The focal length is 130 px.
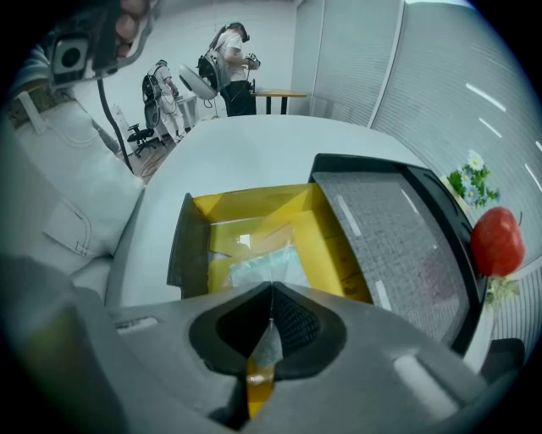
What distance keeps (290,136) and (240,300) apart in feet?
1.165

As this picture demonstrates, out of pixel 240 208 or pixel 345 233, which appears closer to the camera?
pixel 345 233

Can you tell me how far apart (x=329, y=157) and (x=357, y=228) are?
67 millimetres

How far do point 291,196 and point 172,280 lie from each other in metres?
0.125

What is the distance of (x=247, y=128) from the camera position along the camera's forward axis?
0.331 m

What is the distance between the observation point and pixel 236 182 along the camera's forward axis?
0.193 meters

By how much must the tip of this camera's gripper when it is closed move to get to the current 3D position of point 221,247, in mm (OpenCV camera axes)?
(-48, -21, 23)

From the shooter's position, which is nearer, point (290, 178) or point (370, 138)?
point (290, 178)

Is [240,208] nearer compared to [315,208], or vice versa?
[240,208]

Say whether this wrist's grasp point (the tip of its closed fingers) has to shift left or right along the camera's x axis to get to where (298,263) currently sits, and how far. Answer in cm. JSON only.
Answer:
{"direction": "right", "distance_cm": 3.2}

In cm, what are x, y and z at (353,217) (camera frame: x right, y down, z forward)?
(6.0, 0.0, 8.6)

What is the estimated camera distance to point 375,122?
2.001 feet

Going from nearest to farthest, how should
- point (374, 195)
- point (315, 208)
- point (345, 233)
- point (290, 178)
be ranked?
point (345, 233) < point (374, 195) < point (315, 208) < point (290, 178)

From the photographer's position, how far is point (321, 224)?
149 mm

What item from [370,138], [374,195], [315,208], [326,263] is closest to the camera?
[374,195]

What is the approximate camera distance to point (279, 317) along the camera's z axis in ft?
0.297

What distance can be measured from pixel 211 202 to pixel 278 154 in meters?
0.183

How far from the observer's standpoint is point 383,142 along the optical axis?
38.5cm

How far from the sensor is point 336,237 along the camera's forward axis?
0.139m

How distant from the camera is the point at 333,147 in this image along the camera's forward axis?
0.281 m

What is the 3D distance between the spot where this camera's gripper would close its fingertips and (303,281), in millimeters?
37

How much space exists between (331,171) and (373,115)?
1.028 metres

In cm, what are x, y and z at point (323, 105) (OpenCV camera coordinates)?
(56.9, -128.0, 112.6)

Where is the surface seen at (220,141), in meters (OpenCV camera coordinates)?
(-0.131, -0.189, 0.278)

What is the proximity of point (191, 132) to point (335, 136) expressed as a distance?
1.518ft

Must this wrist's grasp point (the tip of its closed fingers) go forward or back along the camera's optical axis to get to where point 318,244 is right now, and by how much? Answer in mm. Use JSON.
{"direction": "forward", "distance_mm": 28}

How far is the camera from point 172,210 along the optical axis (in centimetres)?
16.0
